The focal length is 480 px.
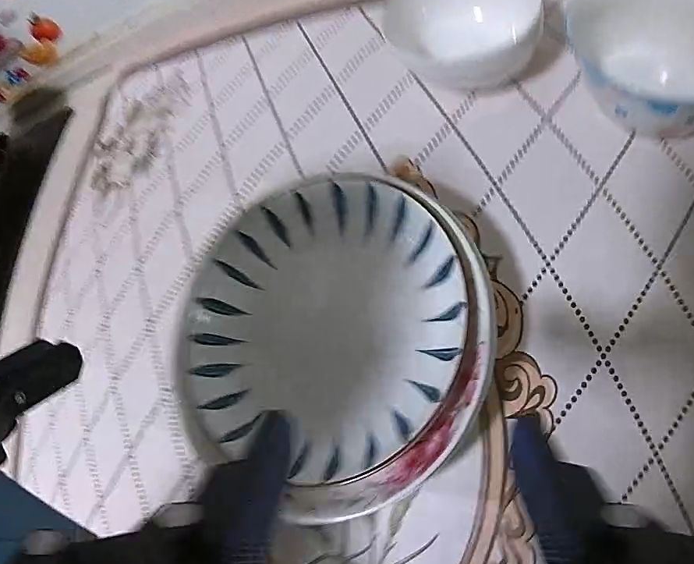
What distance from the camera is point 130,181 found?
0.45 meters

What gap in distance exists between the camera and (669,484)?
0.625 feet

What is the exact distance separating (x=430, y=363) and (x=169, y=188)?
0.30 meters

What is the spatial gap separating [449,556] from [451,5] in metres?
0.38

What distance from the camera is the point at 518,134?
0.953 ft

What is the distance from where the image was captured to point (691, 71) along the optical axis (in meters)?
0.25

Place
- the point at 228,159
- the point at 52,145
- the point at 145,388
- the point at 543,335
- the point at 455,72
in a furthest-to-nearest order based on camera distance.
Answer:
the point at 52,145 → the point at 228,159 → the point at 145,388 → the point at 455,72 → the point at 543,335

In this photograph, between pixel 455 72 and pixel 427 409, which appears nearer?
pixel 427 409

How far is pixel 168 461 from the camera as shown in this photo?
320mm

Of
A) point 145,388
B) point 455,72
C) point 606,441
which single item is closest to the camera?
point 606,441

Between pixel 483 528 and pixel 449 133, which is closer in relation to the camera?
pixel 483 528

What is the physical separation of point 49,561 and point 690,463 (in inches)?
10.45

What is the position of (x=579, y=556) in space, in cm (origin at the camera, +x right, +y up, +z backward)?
(3.9, -4.7, -6.6)

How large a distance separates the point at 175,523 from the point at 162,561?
0.033 feet

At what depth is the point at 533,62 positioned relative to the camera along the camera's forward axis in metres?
0.30

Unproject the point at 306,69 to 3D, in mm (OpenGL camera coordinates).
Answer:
(-39, 186, -393)

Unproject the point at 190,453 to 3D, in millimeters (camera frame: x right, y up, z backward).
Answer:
(-113, -119, -314)

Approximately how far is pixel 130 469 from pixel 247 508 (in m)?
0.31

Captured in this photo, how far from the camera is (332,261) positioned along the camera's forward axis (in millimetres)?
293

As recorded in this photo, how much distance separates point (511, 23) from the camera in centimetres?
31.7

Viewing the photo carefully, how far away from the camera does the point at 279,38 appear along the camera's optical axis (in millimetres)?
427

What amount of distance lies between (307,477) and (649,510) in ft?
0.59

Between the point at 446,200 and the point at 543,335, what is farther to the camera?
the point at 446,200
